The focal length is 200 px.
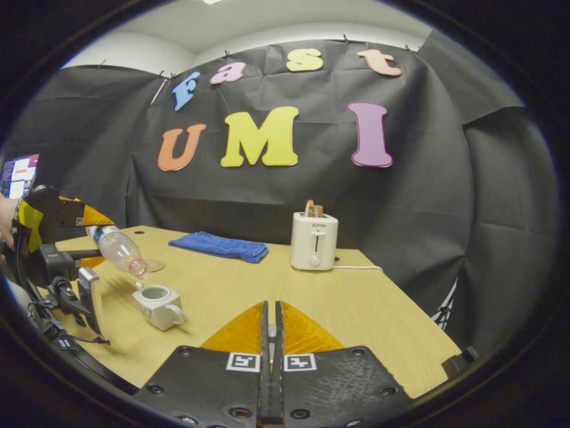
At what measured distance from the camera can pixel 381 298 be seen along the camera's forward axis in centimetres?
32.8

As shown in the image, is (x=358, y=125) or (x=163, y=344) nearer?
(x=163, y=344)

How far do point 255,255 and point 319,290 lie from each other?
25.5 centimetres

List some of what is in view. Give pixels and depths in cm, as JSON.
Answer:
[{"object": "blue towel", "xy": [219, 246], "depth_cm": 61.4}, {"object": "pale wooden worktop", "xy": [309, 296], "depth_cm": 35.4}, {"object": "lidless teapot", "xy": [158, 304], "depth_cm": 17.3}]

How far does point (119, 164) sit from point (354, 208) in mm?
1357

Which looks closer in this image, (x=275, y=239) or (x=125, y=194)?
(x=275, y=239)

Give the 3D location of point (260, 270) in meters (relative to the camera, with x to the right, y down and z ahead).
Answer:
(-0.066, 0.175, 0.489)

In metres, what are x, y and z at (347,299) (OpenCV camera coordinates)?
(0.132, 0.198, 0.339)

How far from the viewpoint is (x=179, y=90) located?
0.90 meters

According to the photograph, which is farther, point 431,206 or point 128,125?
point 128,125

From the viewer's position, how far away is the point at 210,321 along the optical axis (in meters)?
0.23

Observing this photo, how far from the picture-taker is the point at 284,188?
72.4 centimetres

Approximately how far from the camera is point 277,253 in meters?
0.65

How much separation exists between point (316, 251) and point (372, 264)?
223 millimetres

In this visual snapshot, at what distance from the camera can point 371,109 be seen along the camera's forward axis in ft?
1.87

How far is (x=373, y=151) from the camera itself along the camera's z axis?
593mm

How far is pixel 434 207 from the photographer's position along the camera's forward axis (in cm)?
54.4

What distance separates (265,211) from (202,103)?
821 mm
